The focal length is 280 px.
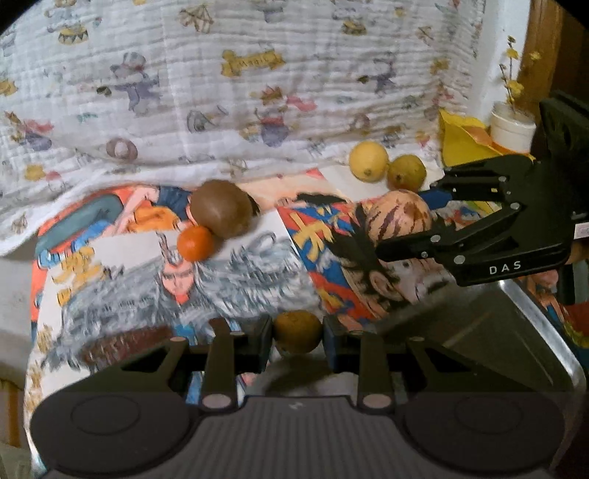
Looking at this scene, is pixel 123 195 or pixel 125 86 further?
pixel 123 195

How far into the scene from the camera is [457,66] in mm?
339

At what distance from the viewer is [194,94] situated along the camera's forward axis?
23.5cm

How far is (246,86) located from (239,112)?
3.2 centimetres

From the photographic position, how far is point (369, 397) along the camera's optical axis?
62mm

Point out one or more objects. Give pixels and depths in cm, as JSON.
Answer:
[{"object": "metal tray", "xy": [515, 331], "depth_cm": 20.3}, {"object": "big brown fruit", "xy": [221, 214], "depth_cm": 23.5}, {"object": "printed white quilt", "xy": [221, 92], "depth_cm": 24.6}, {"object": "small brownish-yellow round fruit", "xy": [297, 331], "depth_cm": 14.6}, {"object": "cartoon mat", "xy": [221, 272], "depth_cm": 23.1}, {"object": "small orange", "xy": [195, 243], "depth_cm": 22.2}]

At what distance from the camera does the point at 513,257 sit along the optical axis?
11.4 cm

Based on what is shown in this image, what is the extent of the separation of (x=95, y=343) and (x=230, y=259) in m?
0.14

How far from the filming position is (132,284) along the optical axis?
202 millimetres

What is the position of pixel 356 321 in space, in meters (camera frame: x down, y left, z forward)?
(0.052, -0.047, 0.209)

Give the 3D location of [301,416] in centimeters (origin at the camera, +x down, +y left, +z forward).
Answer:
(3.6, -0.1, 5.3)

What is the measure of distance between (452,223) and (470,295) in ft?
0.41

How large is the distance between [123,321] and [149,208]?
0.13 metres

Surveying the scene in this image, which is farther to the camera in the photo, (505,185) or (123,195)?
(123,195)

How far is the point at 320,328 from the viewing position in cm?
15.0

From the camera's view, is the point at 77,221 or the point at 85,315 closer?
the point at 85,315

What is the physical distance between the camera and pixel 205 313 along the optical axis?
20.0 cm

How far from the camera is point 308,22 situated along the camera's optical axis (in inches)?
8.73
